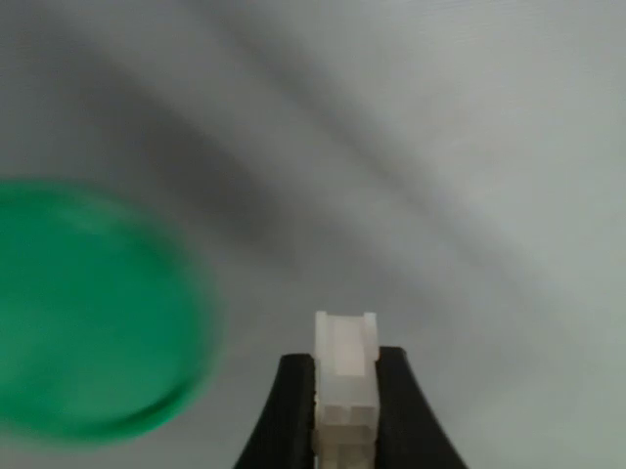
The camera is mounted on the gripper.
Prompt: how far apart point (191, 120) and the white terminal at pixel (344, 366)
(in mm) Just the number.
Response: 69

Prompt: Find the distance between point (191, 120) and the camera. (in mm) Just the number.
Response: 136

Prompt: From the camera's point of view, which is nearer: point (348, 141) or the white terminal at pixel (344, 366)?
Response: white terminal at pixel (344, 366)

Prompt: Camera-wise, point (507, 409) or point (601, 62), which is closer?
Response: point (601, 62)

